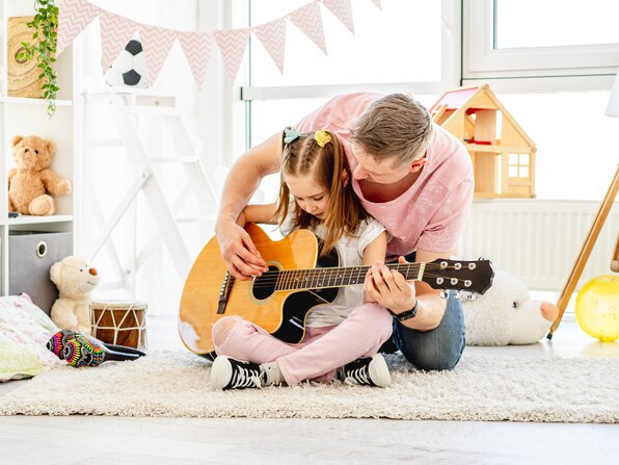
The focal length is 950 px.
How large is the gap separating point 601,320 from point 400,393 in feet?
3.97

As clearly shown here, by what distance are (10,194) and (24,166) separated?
11 centimetres

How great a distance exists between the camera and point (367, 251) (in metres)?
2.22

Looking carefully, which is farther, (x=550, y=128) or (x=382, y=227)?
(x=550, y=128)

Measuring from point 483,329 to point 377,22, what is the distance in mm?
1478

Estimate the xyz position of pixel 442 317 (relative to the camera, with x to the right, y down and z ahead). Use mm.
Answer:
(332, 212, 2364)

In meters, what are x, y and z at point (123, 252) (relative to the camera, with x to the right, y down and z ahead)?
(-0.73, 0.08, 3.73)

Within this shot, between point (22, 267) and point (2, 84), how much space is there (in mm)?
555

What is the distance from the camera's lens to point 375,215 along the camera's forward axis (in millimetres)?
2242

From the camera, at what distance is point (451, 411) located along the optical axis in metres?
1.93

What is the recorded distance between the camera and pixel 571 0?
3.58 meters

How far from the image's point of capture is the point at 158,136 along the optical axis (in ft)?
12.5

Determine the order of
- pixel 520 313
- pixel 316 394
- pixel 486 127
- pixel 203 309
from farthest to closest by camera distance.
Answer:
pixel 486 127
pixel 520 313
pixel 203 309
pixel 316 394

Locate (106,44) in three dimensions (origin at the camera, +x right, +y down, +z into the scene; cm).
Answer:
(-58, -54, 273)

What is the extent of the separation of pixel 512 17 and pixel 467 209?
5.50 feet

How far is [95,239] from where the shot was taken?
3480mm

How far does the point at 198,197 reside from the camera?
3632 millimetres

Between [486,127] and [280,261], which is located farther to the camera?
[486,127]

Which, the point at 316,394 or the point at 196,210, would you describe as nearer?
the point at 316,394

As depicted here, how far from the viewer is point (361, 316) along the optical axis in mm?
2174

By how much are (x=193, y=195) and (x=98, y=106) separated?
576 millimetres

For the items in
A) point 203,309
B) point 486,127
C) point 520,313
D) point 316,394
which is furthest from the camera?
point 486,127

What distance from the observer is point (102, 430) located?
1.82 meters
